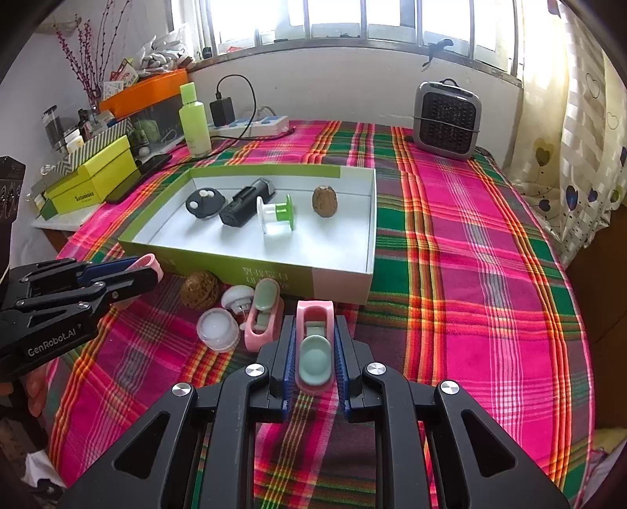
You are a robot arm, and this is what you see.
**Next: the point at (233, 282) or the point at (465, 381), which is closer to the camera?**
The point at (465, 381).

**Depth estimate for the point at (306, 350), please. Answer in cm.**
~10.0 cm.

**Tell me the distance from the viewpoint to the point at (223, 161). Answer in cm.**
~36.6 cm.

**Report the depth difference of the point at (318, 105) with respect to the point at (313, 309). Answer in cm.**
~41.8 cm.

